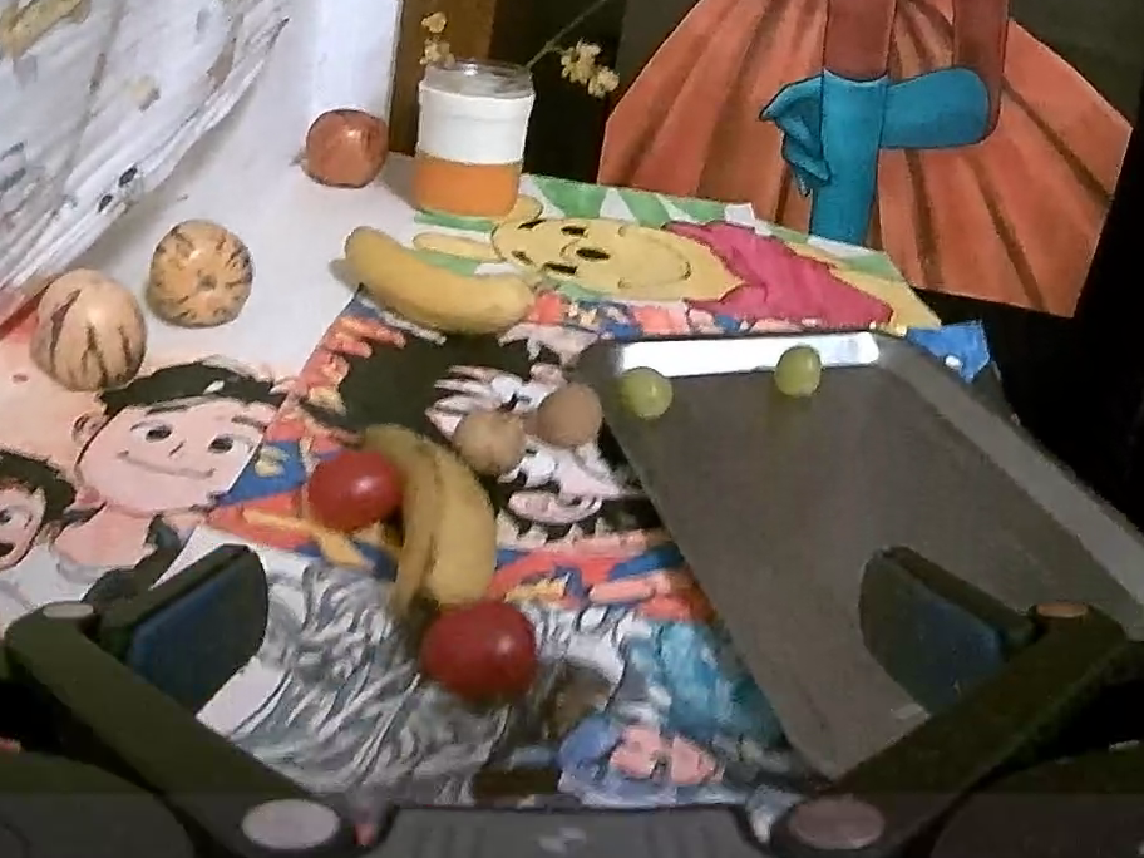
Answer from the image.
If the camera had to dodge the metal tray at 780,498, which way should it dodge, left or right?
left

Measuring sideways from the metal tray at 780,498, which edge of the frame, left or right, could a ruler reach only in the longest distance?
left

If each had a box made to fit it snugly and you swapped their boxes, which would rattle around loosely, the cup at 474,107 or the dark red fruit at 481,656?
the dark red fruit

